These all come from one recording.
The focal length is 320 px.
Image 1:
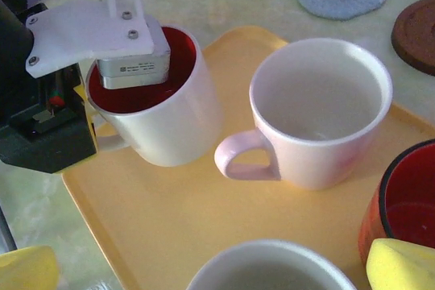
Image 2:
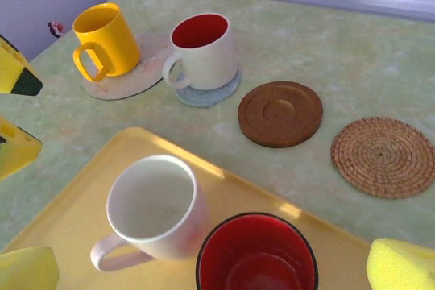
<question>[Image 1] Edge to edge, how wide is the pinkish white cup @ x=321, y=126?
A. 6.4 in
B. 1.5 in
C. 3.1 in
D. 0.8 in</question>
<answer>C. 3.1 in</answer>
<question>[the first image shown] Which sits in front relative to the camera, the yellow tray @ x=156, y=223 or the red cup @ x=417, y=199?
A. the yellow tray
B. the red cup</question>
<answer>B. the red cup</answer>
